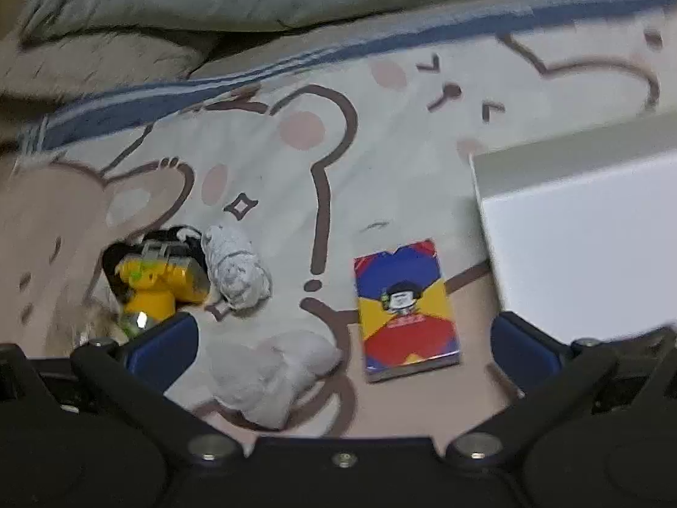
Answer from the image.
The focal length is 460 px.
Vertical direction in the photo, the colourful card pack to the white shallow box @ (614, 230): up.
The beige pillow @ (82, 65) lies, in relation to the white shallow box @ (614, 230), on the left side of it in the image.
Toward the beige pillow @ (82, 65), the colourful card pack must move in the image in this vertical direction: up.
